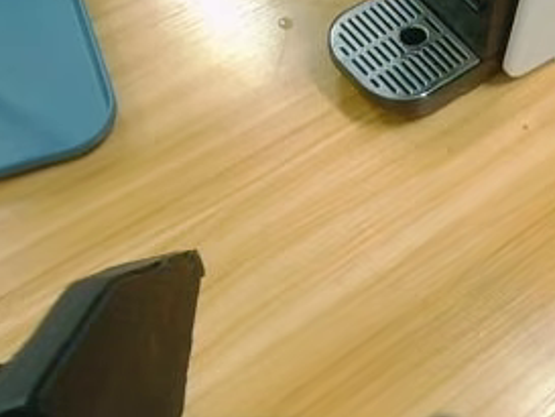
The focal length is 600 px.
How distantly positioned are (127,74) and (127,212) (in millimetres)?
103

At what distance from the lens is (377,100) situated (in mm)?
384

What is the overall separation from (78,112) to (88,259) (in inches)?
3.99

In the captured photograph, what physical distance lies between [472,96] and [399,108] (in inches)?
2.30

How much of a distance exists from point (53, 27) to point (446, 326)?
1.065 ft

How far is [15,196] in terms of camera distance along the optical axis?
39.9 cm

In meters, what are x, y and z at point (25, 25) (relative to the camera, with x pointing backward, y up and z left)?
(-0.465, 0.115, 0.158)

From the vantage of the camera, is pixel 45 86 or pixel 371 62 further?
pixel 45 86

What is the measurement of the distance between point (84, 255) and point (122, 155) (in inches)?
2.68

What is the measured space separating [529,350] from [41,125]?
1.058 ft

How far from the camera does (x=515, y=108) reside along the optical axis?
39.6 centimetres

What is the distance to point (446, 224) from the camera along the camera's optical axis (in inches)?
14.08

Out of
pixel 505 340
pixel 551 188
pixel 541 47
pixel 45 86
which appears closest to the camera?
pixel 505 340

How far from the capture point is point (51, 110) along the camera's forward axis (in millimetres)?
427

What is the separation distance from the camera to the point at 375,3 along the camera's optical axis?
0.42 metres

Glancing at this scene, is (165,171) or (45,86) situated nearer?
(165,171)

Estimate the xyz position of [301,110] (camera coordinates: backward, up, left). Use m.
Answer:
(-0.412, 0.063, -0.017)

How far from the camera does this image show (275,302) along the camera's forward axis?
34.6 cm

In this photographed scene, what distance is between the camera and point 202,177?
1.290ft

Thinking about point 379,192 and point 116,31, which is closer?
point 379,192

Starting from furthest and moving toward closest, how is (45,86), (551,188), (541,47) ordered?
(45,86)
(541,47)
(551,188)

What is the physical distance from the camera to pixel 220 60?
43.9 cm

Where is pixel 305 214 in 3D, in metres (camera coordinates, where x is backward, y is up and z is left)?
(-0.372, -0.004, -0.017)
